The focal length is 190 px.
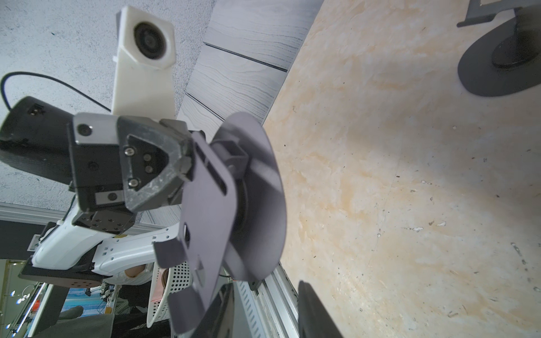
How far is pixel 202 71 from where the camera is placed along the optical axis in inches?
20.14

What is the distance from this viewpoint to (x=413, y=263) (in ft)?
0.682

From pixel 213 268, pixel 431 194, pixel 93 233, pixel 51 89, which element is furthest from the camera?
pixel 51 89

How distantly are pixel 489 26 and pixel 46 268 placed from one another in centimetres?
72.4

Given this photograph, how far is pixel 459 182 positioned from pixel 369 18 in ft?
1.025

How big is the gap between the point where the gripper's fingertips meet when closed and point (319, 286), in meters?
0.231

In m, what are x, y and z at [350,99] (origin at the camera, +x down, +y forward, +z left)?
(-0.130, 0.331, -0.146)

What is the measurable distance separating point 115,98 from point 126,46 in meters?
0.034

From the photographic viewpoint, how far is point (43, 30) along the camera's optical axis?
0.382 metres

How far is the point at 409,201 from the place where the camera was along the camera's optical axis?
0.226 metres

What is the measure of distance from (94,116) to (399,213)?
0.304 meters

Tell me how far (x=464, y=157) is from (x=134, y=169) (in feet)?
1.001

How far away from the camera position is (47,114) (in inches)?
6.32

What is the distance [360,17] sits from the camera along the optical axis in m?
0.361

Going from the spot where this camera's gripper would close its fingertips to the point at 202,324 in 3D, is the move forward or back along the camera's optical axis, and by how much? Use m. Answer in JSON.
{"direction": "back", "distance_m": 0.029}

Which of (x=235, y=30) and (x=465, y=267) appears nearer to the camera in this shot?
(x=465, y=267)

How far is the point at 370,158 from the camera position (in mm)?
275

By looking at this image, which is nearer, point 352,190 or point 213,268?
point 213,268

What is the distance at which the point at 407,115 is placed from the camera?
0.824ft

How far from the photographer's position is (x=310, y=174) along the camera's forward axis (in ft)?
1.177

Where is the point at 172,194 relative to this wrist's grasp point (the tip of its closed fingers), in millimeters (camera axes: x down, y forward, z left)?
(-42, 26, 61)

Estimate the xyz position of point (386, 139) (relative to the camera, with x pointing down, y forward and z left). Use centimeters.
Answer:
(-5.2, 26.4, -16.7)

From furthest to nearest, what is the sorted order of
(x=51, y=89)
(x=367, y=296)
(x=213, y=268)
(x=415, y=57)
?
(x=51, y=89) → (x=415, y=57) → (x=367, y=296) → (x=213, y=268)

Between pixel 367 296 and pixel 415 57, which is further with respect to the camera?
pixel 415 57

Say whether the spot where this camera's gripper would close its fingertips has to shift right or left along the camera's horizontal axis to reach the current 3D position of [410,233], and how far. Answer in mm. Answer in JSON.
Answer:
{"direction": "right", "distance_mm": 164}

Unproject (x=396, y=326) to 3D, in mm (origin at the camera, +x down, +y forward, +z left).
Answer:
(149, 206, -141)

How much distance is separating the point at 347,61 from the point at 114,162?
0.397 m
